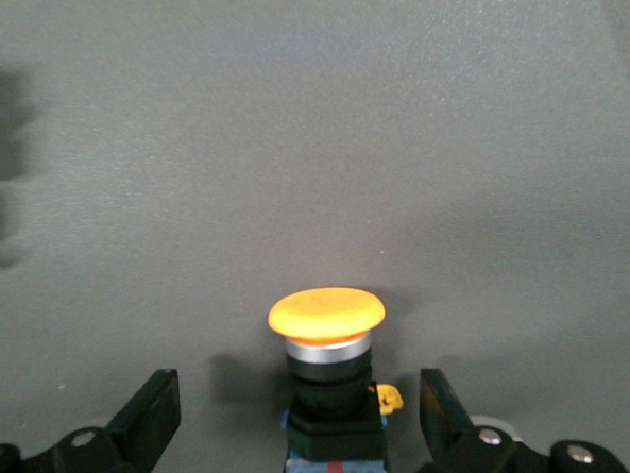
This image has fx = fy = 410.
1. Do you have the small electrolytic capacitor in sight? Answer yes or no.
No
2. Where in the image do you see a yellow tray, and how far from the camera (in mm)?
Not in frame
3. Locate the yellow button with one point.
[326, 315]
